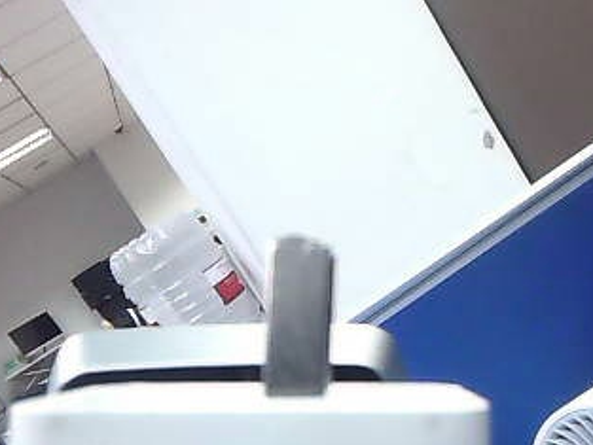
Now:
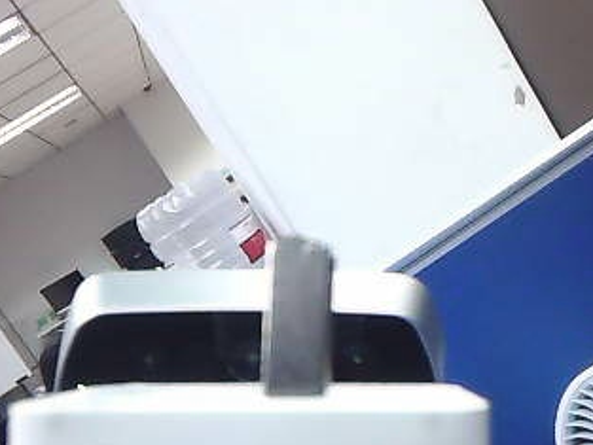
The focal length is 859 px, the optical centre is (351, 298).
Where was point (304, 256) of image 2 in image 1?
moved
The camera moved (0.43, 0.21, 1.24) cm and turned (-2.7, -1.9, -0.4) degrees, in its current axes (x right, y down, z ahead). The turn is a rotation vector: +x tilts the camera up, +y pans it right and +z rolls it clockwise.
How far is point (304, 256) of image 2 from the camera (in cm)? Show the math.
Match in image 1: it moved, so can't triangulate
Depth ≈ 9.3 cm
